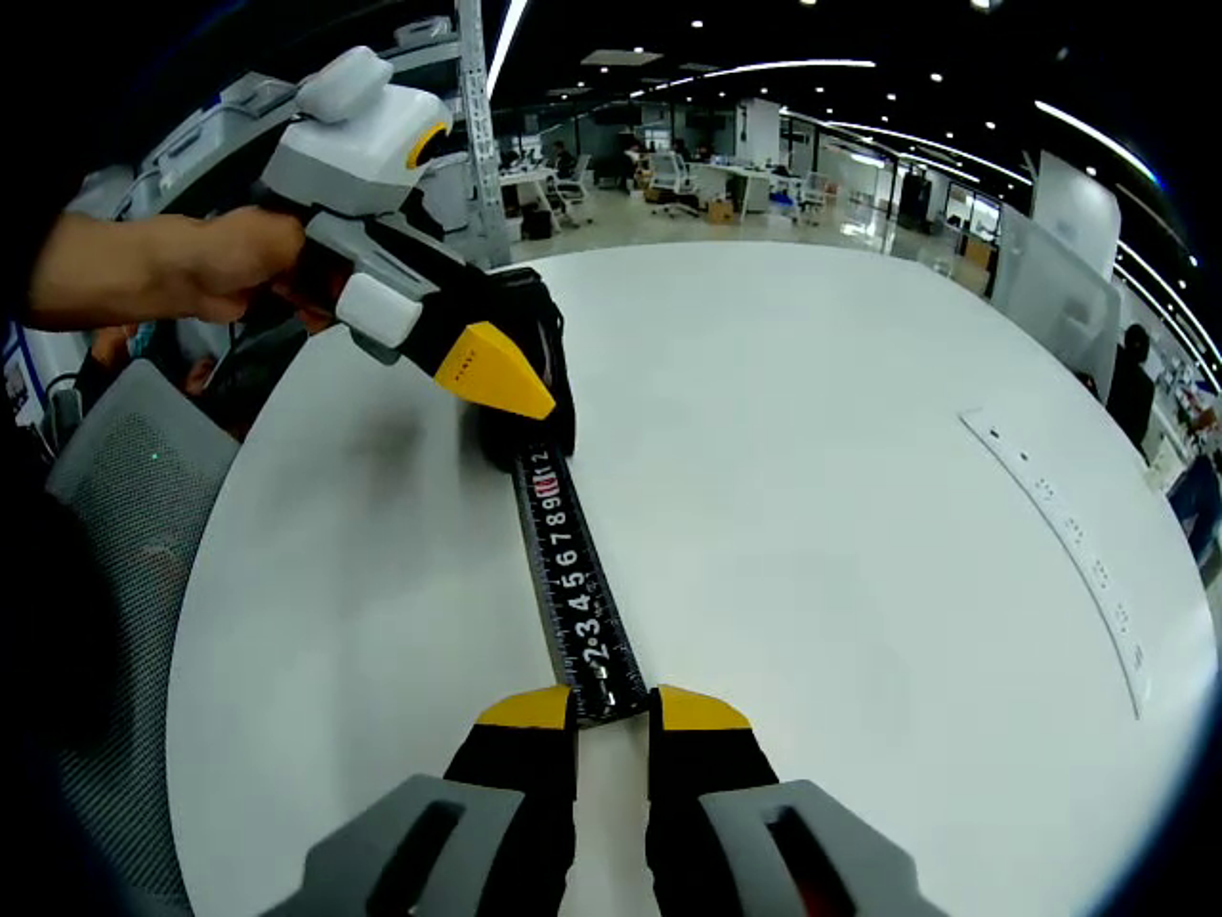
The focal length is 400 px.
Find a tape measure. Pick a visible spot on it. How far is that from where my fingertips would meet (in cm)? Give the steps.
Where the fingertips would meet: at (627, 672), depth ≈ 12.5 cm
Tape measure: at (592, 654), depth ≈ 11.7 cm
Ahead = object depth − fingertip depth = 11.7 − 12.5 = -0.8 cm
Right of the fingertips ≈ -1.1 cm
Down from the fingertips ≈ -1.1 cm
Total distance = √(ahead² + right² + down²) = √((-0.8)² + (-1.1)² + (-1.1)²) = 1.7 cm
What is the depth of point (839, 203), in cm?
352.6
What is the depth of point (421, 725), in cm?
11.9
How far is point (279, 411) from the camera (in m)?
0.281
